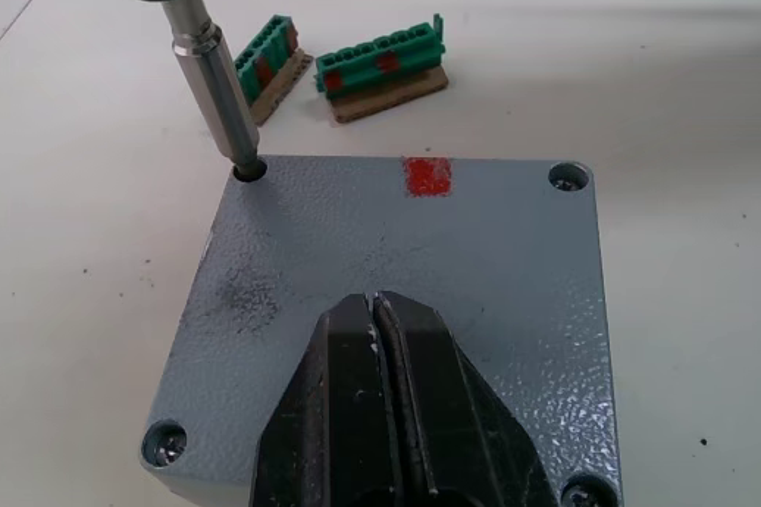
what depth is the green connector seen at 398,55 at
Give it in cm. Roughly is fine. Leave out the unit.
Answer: 21
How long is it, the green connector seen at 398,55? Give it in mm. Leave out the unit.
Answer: 48
